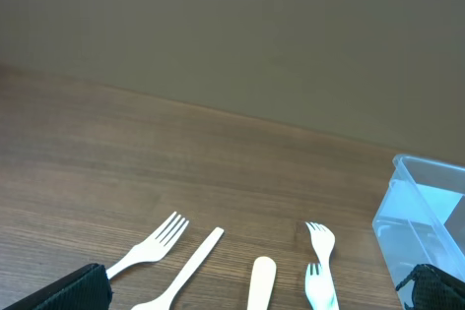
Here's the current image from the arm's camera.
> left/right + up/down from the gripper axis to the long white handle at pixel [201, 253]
left: 5.9 cm / down: 14.1 cm
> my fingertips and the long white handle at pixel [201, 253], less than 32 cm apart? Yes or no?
yes
